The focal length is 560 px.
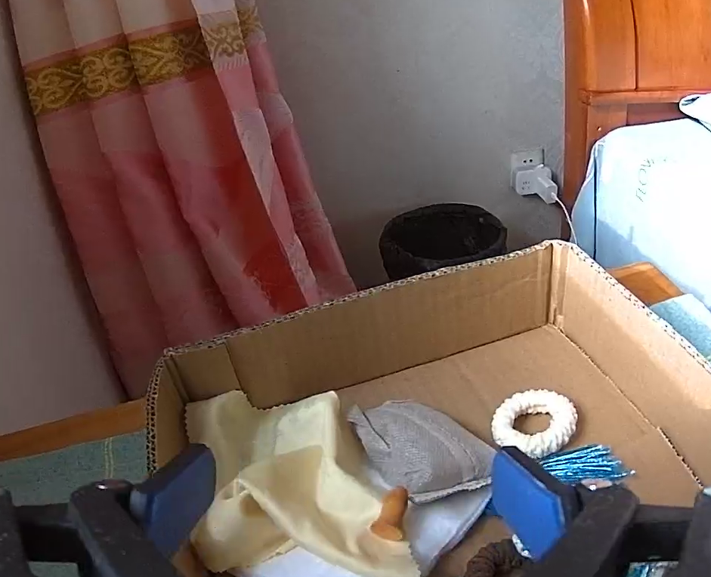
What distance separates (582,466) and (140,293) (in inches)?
23.92

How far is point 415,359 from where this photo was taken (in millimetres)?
343

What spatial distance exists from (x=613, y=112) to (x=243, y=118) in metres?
0.73

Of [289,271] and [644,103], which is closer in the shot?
[289,271]

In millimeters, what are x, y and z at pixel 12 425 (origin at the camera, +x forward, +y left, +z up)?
(421, 304, -117)

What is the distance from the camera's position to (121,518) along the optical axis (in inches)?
3.16

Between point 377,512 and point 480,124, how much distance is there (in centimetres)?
107.8

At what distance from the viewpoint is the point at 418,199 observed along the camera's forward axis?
1215 millimetres

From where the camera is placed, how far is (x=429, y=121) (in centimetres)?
113.9

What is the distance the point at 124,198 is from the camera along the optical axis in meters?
0.65

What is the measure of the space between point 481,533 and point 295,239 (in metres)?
0.63

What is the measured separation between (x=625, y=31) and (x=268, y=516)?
1084mm

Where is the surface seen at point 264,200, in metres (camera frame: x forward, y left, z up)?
(0.723, 0.119, 0.115)

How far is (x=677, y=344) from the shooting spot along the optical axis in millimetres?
239

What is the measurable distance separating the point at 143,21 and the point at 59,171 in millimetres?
208

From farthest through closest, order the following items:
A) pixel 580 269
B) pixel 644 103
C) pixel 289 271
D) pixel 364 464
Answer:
pixel 644 103 > pixel 289 271 > pixel 580 269 > pixel 364 464

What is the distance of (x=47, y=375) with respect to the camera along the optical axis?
0.53m

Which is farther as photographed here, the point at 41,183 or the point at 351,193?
the point at 351,193

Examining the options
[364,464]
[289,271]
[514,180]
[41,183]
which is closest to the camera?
[364,464]

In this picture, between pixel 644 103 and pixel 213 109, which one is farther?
pixel 644 103

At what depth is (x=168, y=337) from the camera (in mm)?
735

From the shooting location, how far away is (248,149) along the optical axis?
2.303 feet

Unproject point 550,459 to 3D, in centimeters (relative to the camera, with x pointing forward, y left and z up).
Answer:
(25.7, -9.6, -8.3)
